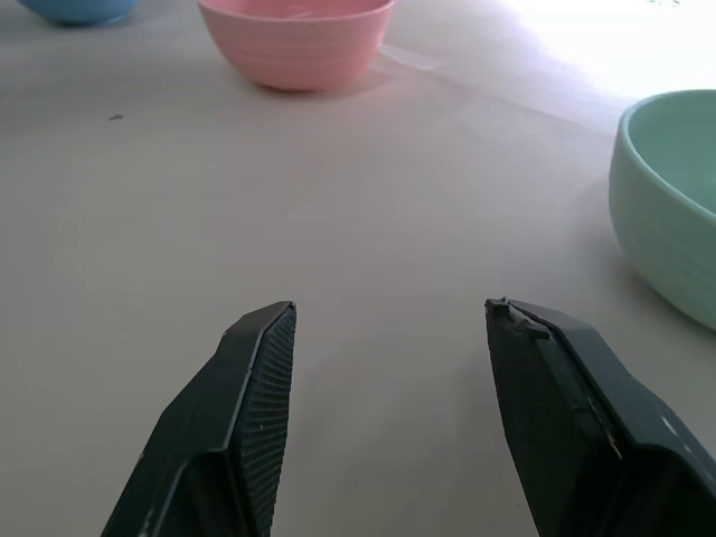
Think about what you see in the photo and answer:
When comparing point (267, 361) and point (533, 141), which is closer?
point (267, 361)

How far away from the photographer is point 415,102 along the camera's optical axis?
296 millimetres

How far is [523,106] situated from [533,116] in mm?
15

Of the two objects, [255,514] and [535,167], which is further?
[535,167]

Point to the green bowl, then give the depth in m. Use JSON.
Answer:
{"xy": [671, 200], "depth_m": 0.132}

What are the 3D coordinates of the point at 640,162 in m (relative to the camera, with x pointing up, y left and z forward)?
(0.035, -0.095, 0.142)

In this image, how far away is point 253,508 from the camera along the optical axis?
63 mm

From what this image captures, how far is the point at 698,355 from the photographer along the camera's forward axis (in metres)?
0.150

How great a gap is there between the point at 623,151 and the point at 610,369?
11.9cm

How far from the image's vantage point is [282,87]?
287mm

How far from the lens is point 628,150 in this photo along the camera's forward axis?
14.9cm

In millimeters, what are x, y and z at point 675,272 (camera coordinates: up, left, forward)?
(-1, -110, 148)

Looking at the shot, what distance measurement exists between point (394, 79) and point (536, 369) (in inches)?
11.58

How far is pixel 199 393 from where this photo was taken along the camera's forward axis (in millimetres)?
66

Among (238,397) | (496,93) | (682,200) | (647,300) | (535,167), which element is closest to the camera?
(238,397)

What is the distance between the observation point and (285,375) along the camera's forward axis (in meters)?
0.084

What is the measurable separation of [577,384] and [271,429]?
4.9cm

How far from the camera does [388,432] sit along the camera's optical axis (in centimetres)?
8.3
